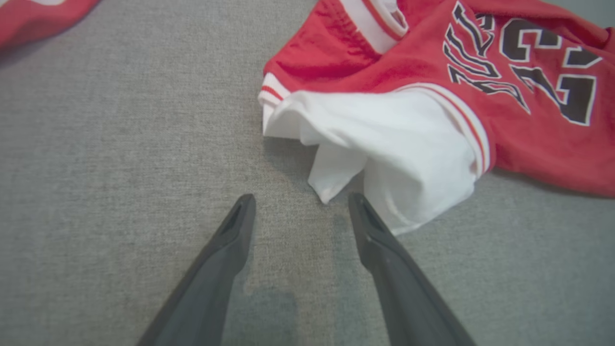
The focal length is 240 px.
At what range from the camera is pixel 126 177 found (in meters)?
0.105

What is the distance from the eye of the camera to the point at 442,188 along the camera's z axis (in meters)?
0.092

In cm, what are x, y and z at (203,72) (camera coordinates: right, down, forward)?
(-5.8, -5.4, 13.4)

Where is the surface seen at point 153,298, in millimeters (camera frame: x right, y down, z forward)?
(-60, 52, 91)

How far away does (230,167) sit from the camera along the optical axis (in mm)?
116

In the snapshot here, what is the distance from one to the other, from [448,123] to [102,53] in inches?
7.27

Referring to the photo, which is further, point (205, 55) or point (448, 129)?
point (205, 55)

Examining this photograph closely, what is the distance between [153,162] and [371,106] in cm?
10.0

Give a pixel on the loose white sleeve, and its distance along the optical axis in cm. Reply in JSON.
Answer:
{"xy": [399, 158], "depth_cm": 8.3}

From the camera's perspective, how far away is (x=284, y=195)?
0.384ft

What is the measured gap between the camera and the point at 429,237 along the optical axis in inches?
4.96

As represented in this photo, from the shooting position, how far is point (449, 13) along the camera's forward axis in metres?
0.171

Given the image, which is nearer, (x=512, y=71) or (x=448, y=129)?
(x=448, y=129)

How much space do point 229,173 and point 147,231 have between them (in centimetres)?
4.2

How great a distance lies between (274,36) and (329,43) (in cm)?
5.3

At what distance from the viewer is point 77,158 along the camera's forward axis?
0.103 meters

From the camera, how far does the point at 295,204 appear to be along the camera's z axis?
4.59 inches

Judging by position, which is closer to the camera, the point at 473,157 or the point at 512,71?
the point at 473,157
